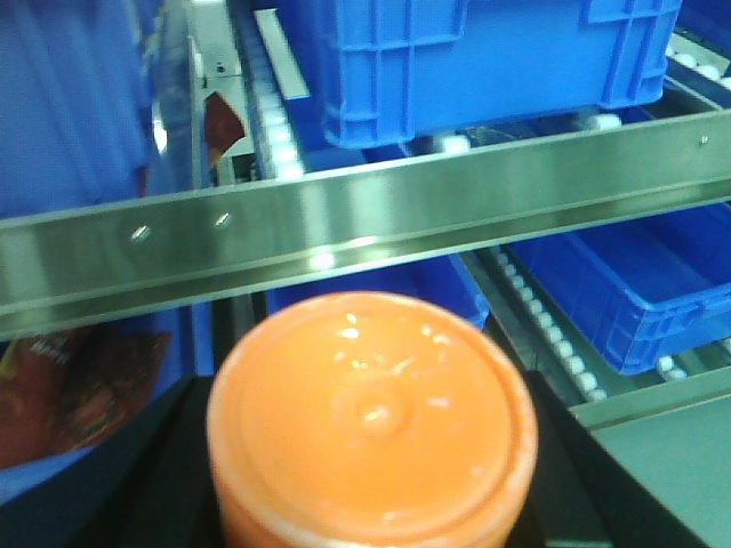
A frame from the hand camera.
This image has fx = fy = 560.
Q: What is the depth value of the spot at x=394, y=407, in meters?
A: 0.084 m or so.
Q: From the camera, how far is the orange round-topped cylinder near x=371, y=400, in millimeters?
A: It's 85 mm away.
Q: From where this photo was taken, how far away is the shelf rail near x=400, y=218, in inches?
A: I'd say 18.1 in.
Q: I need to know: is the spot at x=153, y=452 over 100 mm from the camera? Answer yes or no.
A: No
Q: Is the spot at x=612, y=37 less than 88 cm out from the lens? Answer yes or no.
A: Yes
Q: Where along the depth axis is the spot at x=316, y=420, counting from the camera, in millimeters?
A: Its depth is about 82 mm.
